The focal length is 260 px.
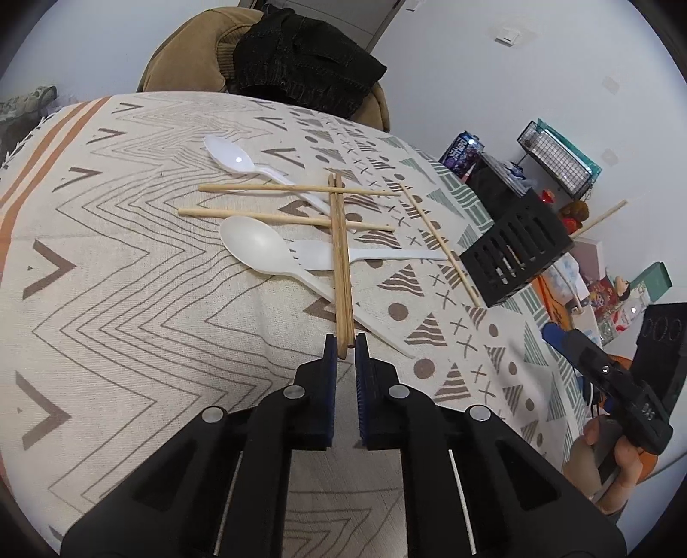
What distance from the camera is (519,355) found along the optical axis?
239 millimetres

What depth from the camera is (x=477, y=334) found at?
0.732 ft

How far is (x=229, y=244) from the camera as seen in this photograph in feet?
0.500

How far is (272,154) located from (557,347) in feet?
1.081

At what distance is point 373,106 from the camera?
19.25 inches

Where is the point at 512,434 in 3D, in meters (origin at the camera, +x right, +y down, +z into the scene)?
(0.048, 0.046, 0.053)

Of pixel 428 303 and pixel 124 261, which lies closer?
pixel 124 261

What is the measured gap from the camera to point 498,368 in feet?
0.690

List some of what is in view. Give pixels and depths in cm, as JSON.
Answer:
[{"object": "bench", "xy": [128, 279], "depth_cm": 11.0}]

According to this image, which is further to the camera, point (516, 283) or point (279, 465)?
point (516, 283)

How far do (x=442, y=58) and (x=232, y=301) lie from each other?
4.623ft

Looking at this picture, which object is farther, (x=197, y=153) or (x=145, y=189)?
(x=197, y=153)

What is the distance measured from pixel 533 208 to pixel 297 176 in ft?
0.790

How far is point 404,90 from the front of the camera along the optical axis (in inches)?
44.03

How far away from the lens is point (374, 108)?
493 millimetres

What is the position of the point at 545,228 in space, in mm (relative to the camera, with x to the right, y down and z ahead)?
(204, -46, 206)

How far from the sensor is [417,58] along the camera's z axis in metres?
1.000

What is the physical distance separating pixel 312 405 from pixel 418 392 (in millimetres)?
34
